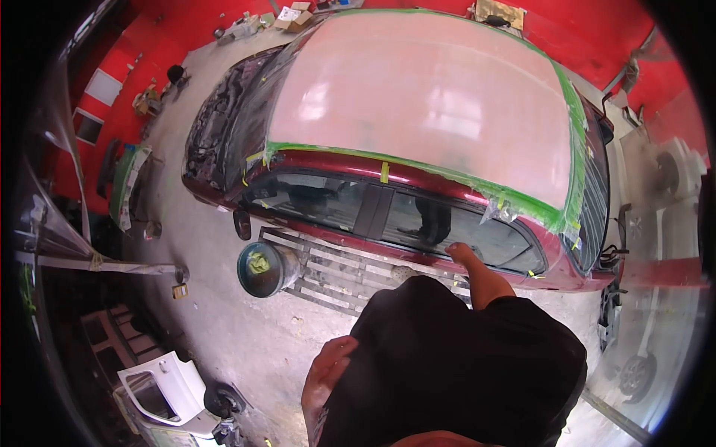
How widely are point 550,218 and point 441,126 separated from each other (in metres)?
0.55

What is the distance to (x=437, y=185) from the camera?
2.439 ft

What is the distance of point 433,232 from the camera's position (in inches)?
48.66

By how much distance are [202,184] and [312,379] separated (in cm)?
215.5

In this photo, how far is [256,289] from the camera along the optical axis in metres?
1.20

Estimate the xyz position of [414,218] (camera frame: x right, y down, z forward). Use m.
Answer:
(0.870, -0.173, 3.974)

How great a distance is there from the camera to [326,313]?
7.404 feet

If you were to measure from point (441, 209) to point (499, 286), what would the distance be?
2.502 ft

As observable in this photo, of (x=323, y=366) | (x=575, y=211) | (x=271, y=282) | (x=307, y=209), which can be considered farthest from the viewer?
(x=307, y=209)

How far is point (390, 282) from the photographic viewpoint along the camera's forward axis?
4.514ft

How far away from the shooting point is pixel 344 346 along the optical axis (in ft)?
1.16

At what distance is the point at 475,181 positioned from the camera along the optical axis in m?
0.72

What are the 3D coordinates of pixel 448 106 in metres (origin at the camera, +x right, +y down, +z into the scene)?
(0.302, -0.438, 0.705)

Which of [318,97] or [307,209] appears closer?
[318,97]

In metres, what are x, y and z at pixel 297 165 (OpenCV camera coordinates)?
(-0.272, -0.254, 0.881)

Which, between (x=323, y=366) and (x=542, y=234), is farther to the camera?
(x=542, y=234)

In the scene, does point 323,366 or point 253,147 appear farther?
point 253,147

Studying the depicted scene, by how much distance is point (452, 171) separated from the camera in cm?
72.2

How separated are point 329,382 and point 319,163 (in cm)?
74.0

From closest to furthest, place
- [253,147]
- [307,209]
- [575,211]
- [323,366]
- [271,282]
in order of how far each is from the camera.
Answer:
[323,366] → [575,211] → [253,147] → [271,282] → [307,209]

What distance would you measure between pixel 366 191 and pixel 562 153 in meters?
0.88

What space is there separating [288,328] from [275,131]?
2197 mm

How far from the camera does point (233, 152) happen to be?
1466 mm
